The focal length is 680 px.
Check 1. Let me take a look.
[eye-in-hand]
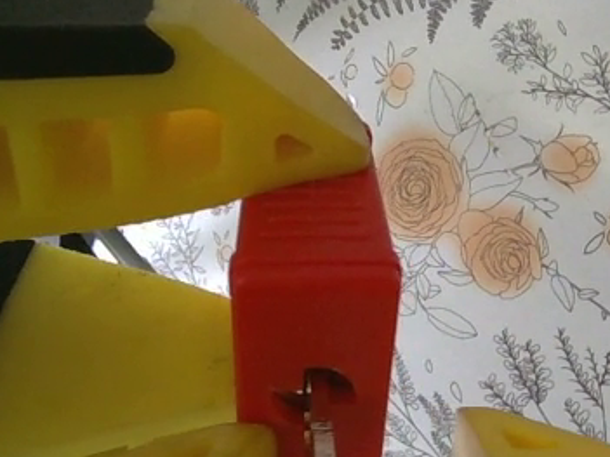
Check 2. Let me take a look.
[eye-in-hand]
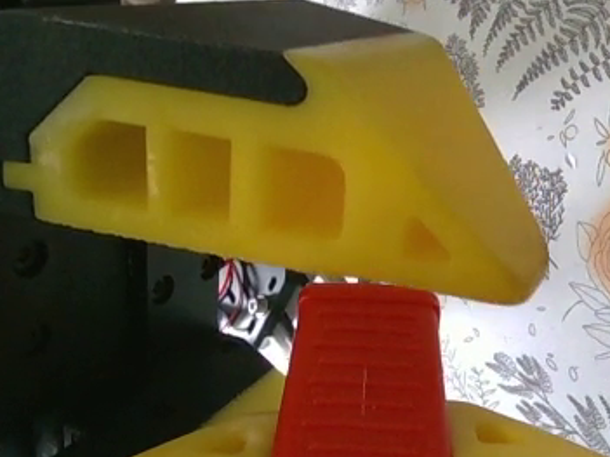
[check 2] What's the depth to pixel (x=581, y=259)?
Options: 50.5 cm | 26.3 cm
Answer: 26.3 cm
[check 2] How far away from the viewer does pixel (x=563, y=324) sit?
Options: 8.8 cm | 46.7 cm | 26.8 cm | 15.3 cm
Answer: 26.8 cm
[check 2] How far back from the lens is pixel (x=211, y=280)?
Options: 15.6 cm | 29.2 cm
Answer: 15.6 cm
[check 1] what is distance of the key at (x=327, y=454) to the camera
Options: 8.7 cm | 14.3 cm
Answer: 8.7 cm
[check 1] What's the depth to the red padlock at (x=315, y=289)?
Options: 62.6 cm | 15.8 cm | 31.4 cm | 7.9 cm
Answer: 7.9 cm
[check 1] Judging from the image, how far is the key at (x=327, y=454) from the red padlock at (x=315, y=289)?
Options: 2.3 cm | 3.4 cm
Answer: 2.3 cm
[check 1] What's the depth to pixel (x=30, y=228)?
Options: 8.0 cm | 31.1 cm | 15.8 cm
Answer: 8.0 cm
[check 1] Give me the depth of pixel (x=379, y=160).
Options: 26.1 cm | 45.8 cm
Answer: 26.1 cm
